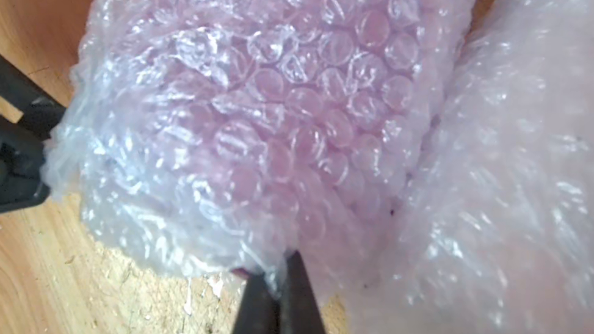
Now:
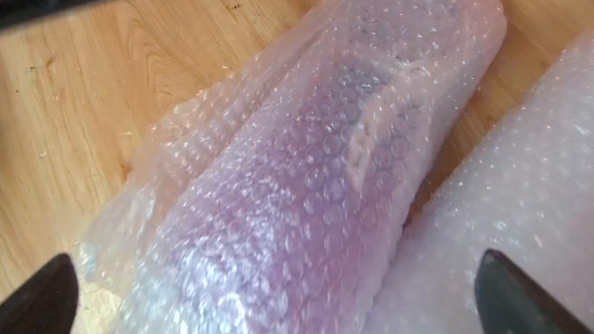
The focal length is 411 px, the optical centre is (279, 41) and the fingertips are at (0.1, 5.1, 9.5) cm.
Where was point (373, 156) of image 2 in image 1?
out of view
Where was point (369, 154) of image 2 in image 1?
out of view
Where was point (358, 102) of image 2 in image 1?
out of view
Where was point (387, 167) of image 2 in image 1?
out of view
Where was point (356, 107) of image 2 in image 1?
out of view
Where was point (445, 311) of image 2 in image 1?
[567, 107]
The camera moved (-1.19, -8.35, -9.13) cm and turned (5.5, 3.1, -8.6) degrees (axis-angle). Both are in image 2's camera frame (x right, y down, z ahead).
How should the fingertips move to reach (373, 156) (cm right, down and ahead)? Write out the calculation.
Match in image 1: out of view, so can't triangulate
Depth by eye ≈ 22.9 cm
Right of the camera ≈ 5.2 cm
Down from the camera ≈ 6.0 cm
From the fingertips = (right, down, depth) - fingertips = (5.2, 6.0, 22.9) - (0.1, 5.1, 9.5) = (5.1, 0.9, 13.4) cm
Is that point where the fingertips would close? no
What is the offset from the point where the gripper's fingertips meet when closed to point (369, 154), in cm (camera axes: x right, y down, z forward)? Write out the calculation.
Match in image 1: out of view, so can't triangulate
Depth by eye ≈ 22.8 cm
Right of the camera ≈ 5.0 cm
Down from the camera ≈ 5.8 cm
From the fingertips = (right, down, depth) - fingertips = (5.0, 5.8, 22.8) - (0.1, 5.1, 9.5) = (4.9, 0.7, 13.3) cm
Is that point where the fingertips would close? no
